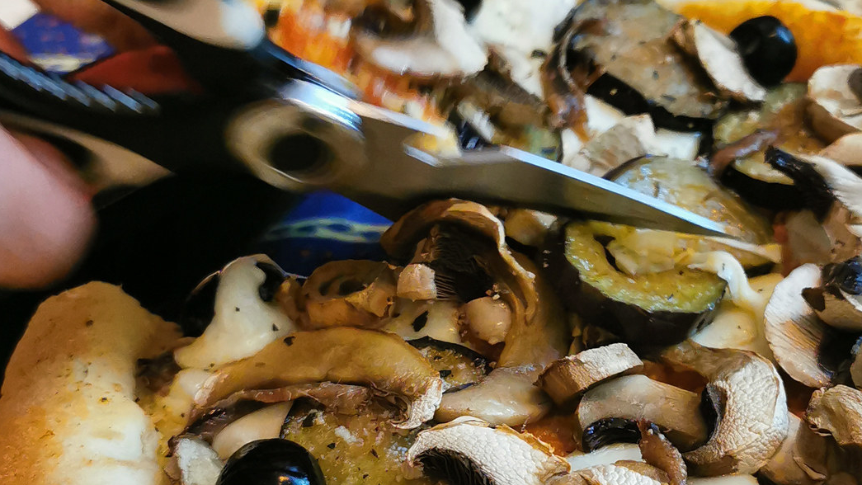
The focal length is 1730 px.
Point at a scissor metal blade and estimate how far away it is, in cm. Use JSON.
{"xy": [497, 181], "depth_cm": 40.5}
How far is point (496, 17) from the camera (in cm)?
54.3
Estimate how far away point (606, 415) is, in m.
0.394
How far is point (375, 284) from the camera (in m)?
0.431
